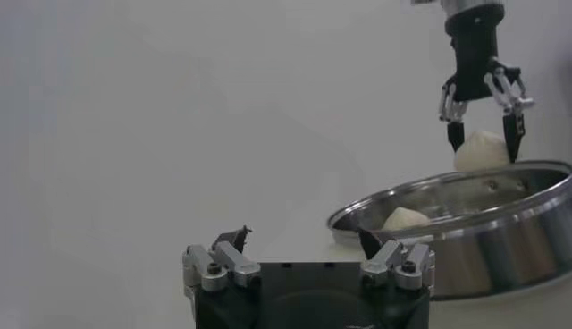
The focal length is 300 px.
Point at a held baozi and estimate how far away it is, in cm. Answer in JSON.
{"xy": [482, 150], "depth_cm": 37.8}
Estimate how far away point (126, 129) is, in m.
0.624
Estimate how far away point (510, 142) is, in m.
0.357
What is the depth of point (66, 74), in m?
0.605
